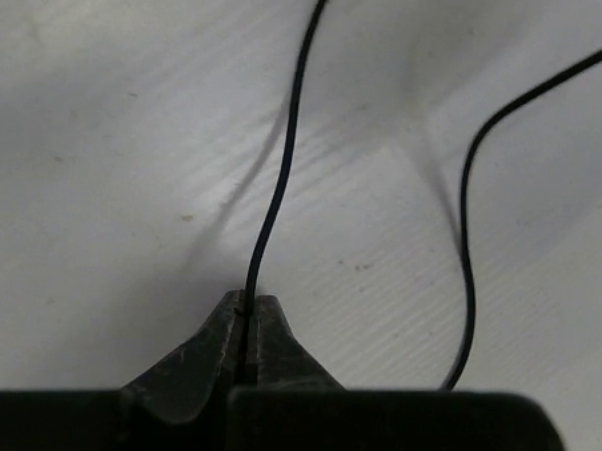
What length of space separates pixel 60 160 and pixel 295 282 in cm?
7.2

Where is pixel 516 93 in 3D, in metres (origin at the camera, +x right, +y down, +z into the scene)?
(0.066, -0.040, 0.165)

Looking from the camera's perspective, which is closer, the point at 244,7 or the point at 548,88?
the point at 244,7

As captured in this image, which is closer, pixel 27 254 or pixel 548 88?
pixel 27 254

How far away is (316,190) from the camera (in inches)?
5.91

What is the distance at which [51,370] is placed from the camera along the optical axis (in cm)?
13.6

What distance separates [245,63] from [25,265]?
0.248 feet

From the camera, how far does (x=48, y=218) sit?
12.6 cm

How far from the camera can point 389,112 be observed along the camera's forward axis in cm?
15.2

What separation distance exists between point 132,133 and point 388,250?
0.273 feet

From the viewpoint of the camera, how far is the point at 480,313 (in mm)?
183

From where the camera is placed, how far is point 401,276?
0.168 meters

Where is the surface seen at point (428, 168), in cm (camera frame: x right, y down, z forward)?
(3.8, -1.7, 16.1)

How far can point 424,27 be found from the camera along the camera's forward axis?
0.149 m

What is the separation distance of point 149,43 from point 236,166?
0.037m

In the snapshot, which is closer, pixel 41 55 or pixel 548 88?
pixel 41 55

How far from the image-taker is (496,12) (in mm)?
156

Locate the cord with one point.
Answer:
(288,149)
